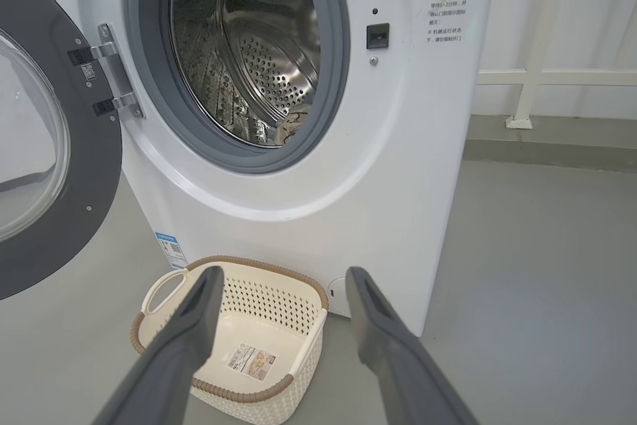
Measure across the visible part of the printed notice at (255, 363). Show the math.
Actual size ≈ 6.9 cm
Edge pixels: (233, 354), (269, 369)
Size in the image = √((269 − 233)² + (369 − 354)²) = 39 px
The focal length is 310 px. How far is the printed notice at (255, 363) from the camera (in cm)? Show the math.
Distance from the camera = focal length × actual size ÷ size in the image = 310 × 6.9 ÷ 39 = 54.8 cm
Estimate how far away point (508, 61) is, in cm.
77.0
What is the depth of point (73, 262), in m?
0.847
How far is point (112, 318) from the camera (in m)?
0.659
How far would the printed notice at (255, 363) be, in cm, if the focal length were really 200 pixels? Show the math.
Distance from the camera = focal length × actual size ÷ size in the image = 200 × 6.9 ÷ 39 = 35.4 cm
